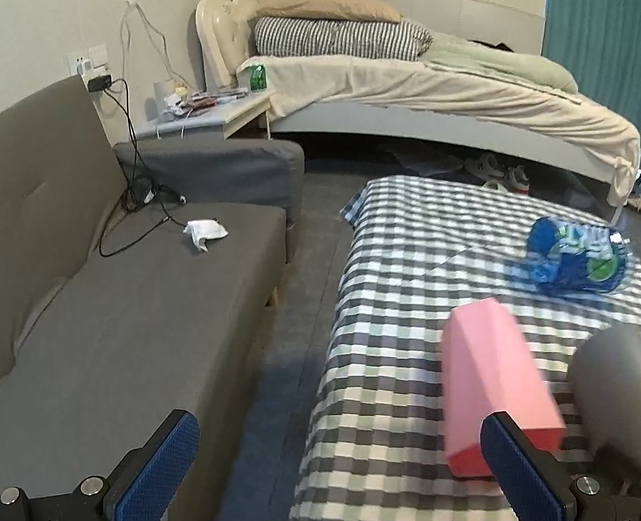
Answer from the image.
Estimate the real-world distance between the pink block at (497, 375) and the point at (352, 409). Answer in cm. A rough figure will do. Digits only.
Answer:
9
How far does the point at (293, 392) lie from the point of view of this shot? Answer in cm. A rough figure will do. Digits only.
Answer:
75
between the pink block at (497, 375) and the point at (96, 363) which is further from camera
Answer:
point at (96, 363)
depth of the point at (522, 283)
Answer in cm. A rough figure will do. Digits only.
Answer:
28
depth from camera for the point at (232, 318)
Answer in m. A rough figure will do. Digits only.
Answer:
0.56
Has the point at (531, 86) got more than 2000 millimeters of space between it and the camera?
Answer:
No
